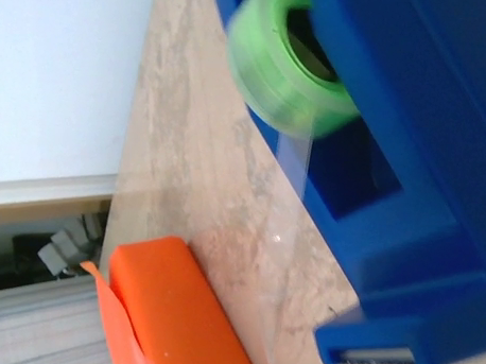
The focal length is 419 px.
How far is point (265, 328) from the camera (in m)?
0.294
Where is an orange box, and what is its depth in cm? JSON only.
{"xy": [175, 311], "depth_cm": 32.6}
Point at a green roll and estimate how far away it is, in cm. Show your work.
Pixel: (281, 71)
Opposite edges: (237, 84), (321, 50)
Size in the image = √((321 − 237)² + (84 − 50)²) = 91 px
Actual size ≈ 2.4 cm
Depth = focal length × actual size ÷ size in the image = 419 × 2.4 ÷ 91 = 11.1 cm
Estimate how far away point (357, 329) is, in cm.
10.9
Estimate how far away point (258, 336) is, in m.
0.305
